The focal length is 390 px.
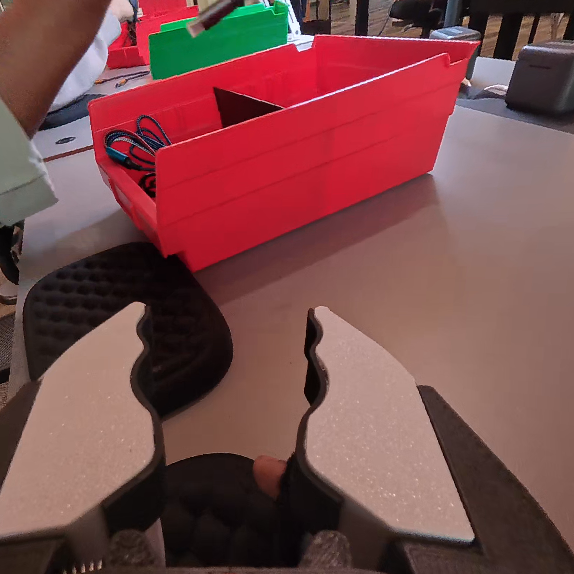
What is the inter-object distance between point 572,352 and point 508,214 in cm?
15.1

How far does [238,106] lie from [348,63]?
0.14 m

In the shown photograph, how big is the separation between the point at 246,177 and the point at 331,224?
9.9 centimetres

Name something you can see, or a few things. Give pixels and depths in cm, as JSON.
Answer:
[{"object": "red bin", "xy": [292, 172], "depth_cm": 31.9}]

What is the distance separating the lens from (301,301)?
28.2cm

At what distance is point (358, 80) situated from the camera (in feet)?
1.53

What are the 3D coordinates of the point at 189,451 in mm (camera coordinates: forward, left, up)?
(188, 51, -86)

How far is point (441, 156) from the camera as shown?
455 millimetres

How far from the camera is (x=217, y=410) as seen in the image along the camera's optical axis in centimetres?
20.9

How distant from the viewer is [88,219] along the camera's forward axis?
414 mm

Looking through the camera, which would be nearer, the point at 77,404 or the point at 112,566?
the point at 112,566

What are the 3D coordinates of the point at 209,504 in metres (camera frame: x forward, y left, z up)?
(0.150, 0.032, -0.091)

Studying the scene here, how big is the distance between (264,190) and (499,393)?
206mm

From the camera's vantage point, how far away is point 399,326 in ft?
0.84

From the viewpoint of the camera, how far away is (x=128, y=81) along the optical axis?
102.0 centimetres

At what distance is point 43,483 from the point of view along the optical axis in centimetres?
5.9
